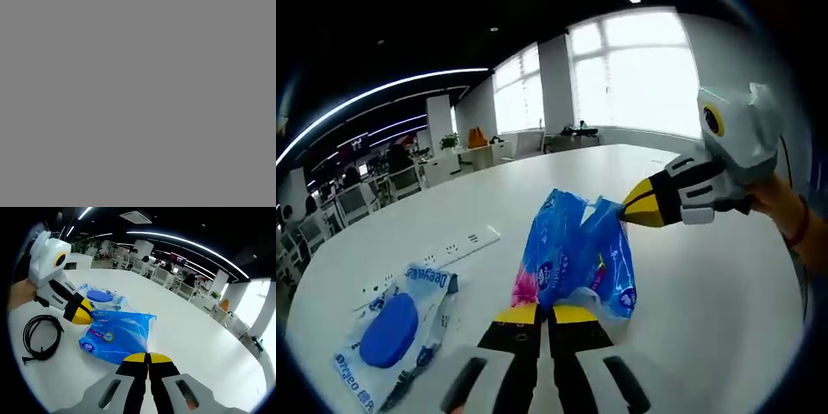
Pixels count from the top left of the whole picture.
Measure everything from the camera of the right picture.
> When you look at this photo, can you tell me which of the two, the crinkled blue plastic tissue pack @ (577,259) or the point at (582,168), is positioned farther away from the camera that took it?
the point at (582,168)
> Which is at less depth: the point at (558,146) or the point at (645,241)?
the point at (645,241)
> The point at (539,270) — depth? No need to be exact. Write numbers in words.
five inches
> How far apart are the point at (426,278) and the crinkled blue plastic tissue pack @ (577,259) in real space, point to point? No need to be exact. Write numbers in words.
seven inches
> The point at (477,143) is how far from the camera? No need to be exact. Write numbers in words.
one hundred twelve inches
